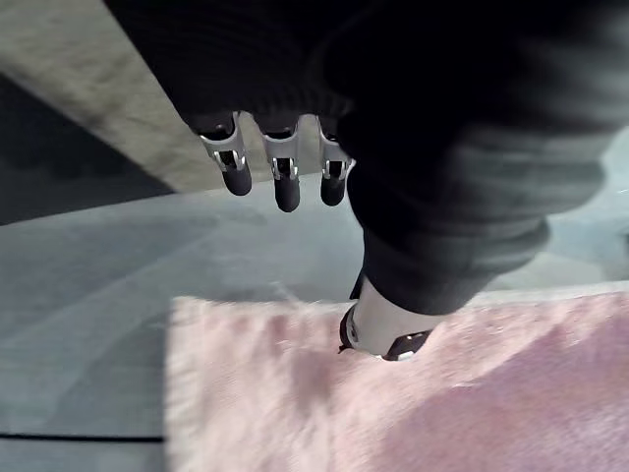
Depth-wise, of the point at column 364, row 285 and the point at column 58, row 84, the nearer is the point at column 364, row 285.
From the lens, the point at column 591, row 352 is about 15.3 centimetres away.
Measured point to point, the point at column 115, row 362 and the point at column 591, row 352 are 31.8 centimetres apart.
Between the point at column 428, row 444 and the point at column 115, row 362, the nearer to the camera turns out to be the point at column 428, row 444.
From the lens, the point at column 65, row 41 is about 13.4 centimetres away.
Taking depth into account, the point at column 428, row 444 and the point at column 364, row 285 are 12.2 centimetres apart.
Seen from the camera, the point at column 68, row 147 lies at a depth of 20.2 centimetres.
